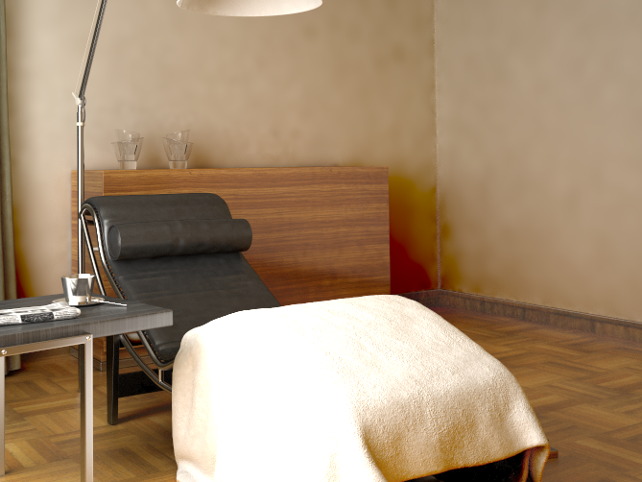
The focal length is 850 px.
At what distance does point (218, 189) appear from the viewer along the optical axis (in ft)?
13.5

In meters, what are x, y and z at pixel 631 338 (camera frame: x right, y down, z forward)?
(1.57, 0.48, 4.51)

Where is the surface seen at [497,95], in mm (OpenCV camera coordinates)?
(1057, -872, 5085)

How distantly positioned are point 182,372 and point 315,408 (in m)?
0.64

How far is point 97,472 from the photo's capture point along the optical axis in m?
2.60

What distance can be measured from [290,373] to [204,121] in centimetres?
265

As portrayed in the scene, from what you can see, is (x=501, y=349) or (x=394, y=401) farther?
(x=501, y=349)

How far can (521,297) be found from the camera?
16.6ft

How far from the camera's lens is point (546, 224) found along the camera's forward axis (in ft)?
16.0

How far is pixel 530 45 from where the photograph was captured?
4858 mm

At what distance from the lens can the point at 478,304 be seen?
5.35 metres

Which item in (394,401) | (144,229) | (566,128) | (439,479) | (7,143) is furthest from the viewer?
(566,128)

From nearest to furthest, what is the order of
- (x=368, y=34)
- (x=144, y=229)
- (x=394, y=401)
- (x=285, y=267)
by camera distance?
(x=394, y=401) < (x=144, y=229) < (x=285, y=267) < (x=368, y=34)

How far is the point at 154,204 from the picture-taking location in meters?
3.30

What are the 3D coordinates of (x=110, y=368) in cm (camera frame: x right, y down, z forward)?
(-75, 45, 304)

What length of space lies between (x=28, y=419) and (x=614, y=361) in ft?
8.43

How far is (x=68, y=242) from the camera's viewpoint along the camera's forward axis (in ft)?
13.6

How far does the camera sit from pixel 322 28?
16.2 feet

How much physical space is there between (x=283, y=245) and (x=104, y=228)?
136 cm

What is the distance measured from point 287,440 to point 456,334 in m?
0.58

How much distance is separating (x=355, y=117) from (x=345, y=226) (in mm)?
868

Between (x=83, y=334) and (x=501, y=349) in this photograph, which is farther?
(x=501, y=349)

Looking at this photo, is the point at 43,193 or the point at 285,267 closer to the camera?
the point at 43,193
